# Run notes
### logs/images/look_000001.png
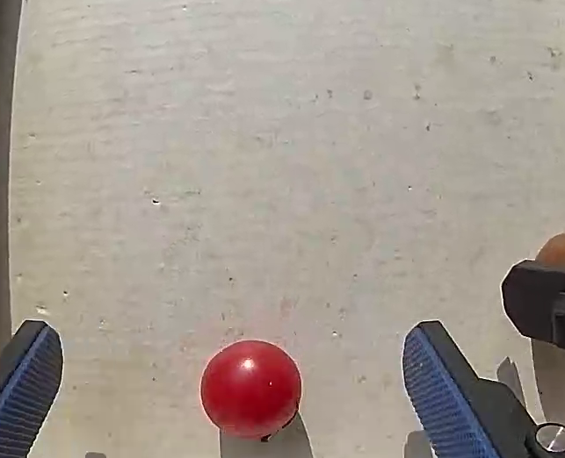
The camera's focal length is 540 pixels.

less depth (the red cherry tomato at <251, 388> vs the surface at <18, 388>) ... the surface at <18, 388>
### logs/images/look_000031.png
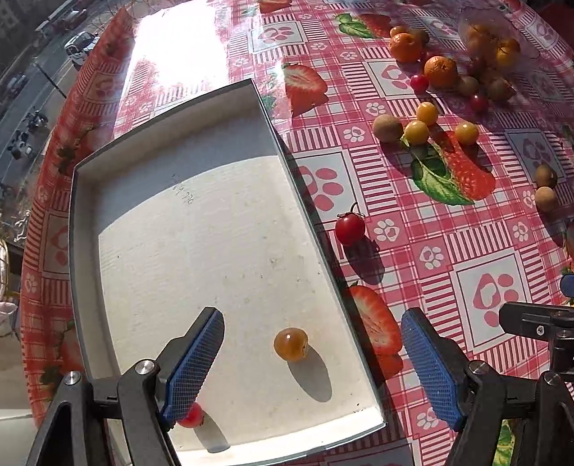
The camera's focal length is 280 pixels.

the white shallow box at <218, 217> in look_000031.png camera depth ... 0.219 m
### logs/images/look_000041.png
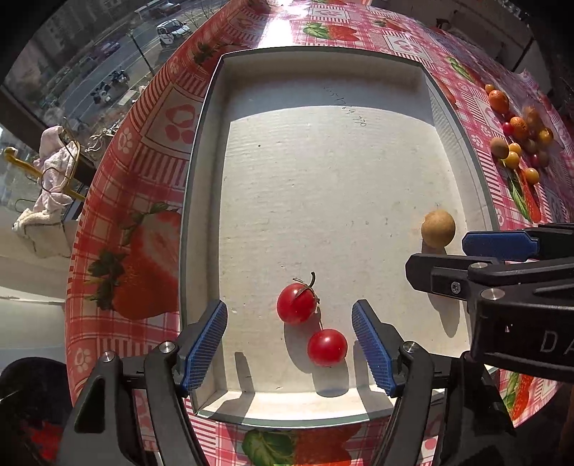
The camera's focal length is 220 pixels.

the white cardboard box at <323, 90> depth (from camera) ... 0.170 m
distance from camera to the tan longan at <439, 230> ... 0.118 m
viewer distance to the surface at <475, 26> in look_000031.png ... 0.236 m
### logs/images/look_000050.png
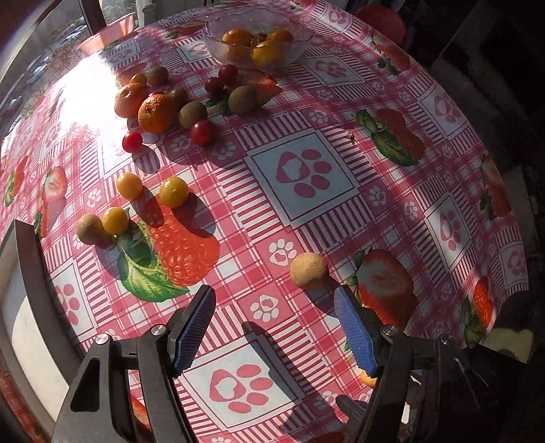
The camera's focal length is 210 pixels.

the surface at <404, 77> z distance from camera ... 0.195 m
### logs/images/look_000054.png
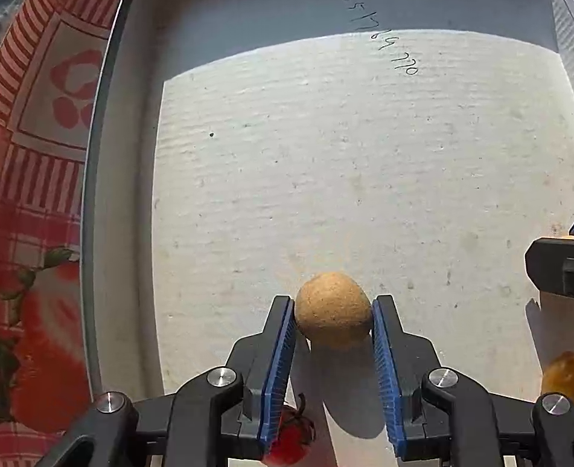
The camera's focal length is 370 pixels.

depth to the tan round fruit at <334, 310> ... 0.110 m
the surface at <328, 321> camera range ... 0.110 m
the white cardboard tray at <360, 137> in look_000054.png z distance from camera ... 0.138 m
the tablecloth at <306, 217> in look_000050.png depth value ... 0.154 m
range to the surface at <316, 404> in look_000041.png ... 0.110 m
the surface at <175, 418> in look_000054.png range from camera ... 0.069 m
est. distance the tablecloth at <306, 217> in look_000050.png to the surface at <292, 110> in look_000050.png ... 0.109 m
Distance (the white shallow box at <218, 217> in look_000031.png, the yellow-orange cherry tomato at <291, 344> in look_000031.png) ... 0.113 m
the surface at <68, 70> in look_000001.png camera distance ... 0.140 m
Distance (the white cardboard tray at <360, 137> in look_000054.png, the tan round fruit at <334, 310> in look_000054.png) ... 0.068 m
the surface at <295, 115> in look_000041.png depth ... 0.163 m
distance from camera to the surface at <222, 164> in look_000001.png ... 0.139 m
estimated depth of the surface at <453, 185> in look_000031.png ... 0.205 m
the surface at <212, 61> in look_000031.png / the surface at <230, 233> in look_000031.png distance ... 0.244 m
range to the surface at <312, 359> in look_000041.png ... 0.112 m
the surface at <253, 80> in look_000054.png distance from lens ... 0.150 m
